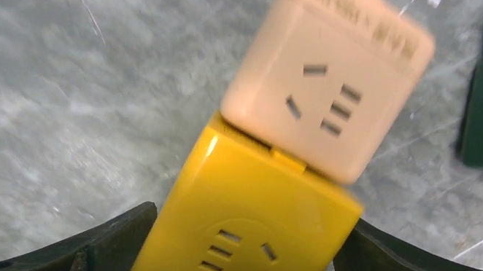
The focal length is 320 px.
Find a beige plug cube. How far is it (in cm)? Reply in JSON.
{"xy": [324, 92], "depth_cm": 10.2}
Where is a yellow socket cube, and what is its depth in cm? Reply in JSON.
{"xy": [244, 266], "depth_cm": 10.3}
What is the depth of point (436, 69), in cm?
16.8
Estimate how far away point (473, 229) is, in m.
0.18
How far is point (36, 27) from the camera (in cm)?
14.1
